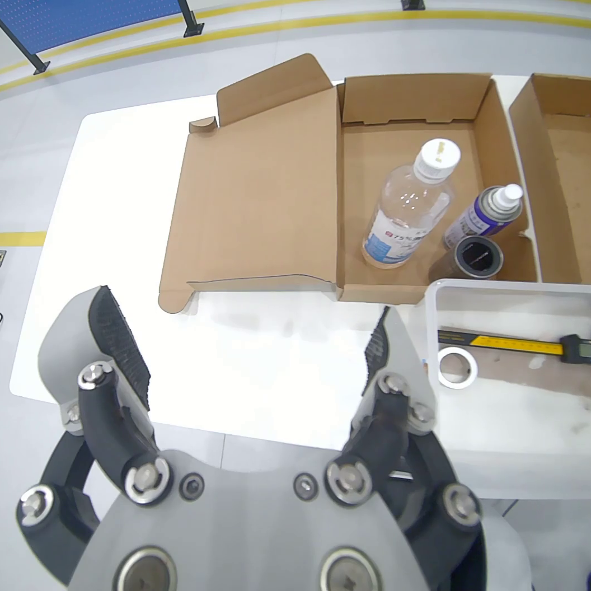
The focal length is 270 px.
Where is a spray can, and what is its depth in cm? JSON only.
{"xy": [496, 206], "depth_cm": 26.5}
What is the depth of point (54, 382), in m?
0.09
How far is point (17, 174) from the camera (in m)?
1.76
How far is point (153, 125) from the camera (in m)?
0.52
